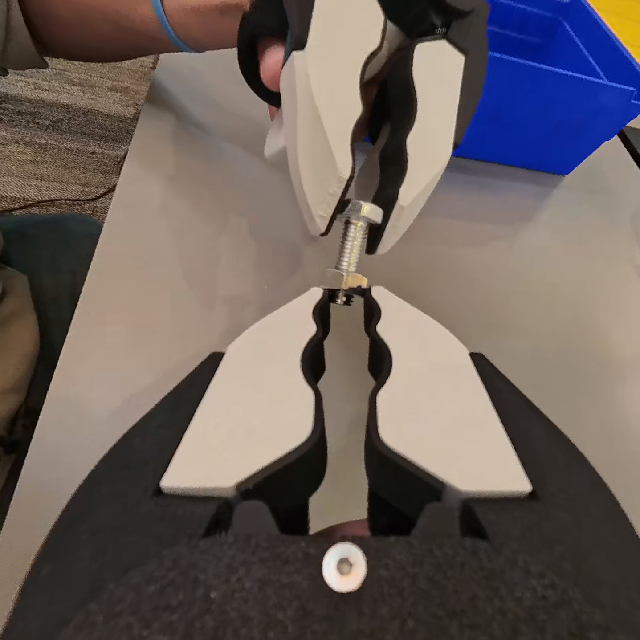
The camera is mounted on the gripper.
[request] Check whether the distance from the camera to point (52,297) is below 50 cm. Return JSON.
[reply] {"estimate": true}
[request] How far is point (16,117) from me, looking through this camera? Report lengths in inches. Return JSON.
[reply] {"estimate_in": 50.2}
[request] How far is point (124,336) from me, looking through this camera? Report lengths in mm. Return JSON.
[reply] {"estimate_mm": 224}
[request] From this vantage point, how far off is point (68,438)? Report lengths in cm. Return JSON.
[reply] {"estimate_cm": 19.4}
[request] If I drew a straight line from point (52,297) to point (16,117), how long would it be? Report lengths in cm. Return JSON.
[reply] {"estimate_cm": 133.3}
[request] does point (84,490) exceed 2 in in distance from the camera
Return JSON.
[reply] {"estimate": true}
